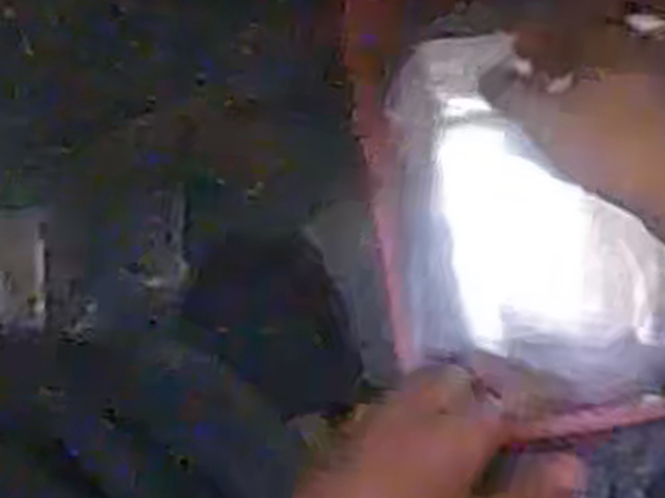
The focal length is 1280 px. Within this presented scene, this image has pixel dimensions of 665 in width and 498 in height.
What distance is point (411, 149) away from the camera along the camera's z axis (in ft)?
2.398

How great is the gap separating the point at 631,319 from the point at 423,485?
318 mm

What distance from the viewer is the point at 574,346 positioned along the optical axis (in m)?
0.714

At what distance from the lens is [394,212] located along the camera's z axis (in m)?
0.736

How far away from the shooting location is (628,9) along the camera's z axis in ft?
2.398

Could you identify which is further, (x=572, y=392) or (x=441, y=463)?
(x=572, y=392)

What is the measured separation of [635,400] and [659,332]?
0.041 m

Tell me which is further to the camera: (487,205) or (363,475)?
(487,205)

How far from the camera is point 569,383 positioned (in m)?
0.713

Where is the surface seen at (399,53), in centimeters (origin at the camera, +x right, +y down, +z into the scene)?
(3.8, -11.3, 73.3)

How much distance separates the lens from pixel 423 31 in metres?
0.736

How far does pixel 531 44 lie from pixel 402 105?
86mm

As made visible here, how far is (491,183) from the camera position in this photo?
728mm

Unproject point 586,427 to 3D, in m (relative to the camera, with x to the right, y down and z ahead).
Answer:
(0.142, 0.100, 0.706)

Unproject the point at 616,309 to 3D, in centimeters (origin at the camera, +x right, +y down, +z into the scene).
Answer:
(16.1, 3.4, 71.5)

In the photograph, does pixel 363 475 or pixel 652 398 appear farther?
pixel 652 398

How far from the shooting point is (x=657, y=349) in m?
0.712

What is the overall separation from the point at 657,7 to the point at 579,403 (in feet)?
0.767

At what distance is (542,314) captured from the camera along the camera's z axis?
28.19 inches

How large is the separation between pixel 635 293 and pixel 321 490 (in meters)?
0.332

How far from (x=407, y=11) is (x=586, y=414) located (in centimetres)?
25.2
